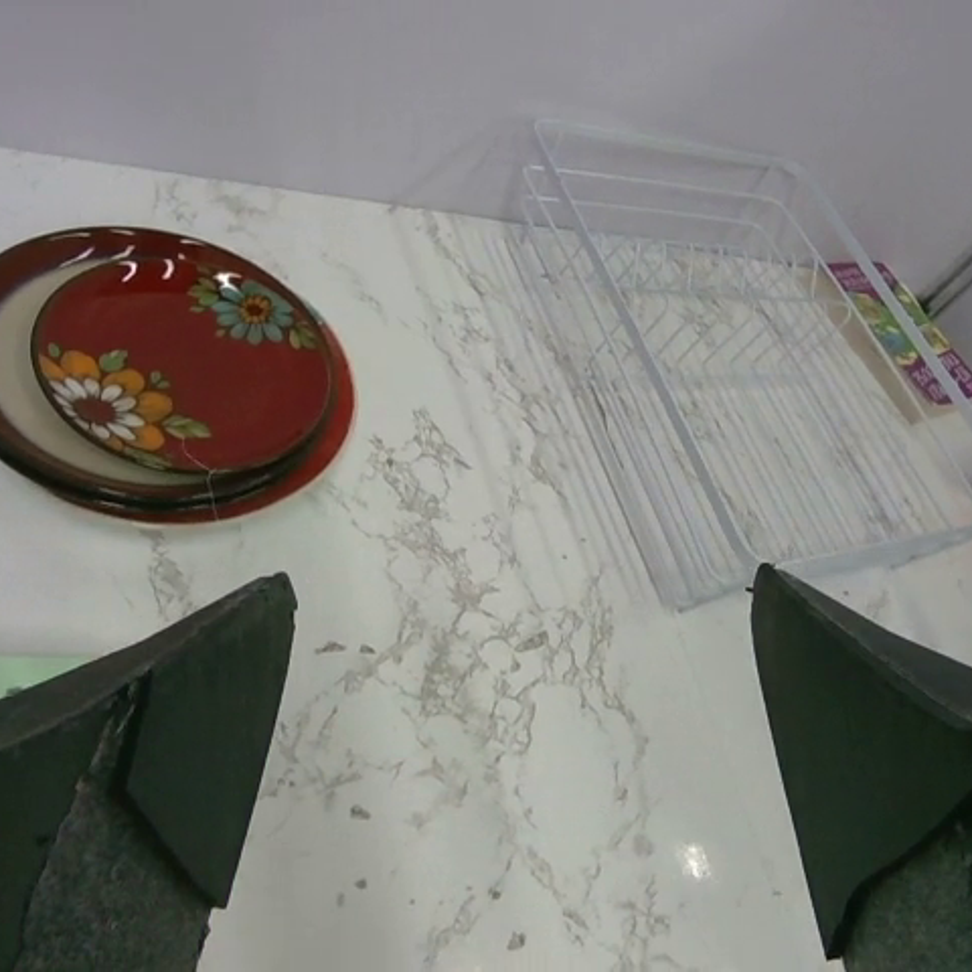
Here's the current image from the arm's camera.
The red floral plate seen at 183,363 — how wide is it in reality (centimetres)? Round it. 16 cm
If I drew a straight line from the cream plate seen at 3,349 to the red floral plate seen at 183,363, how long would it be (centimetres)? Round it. 9 cm
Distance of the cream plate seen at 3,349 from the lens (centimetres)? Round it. 42 cm
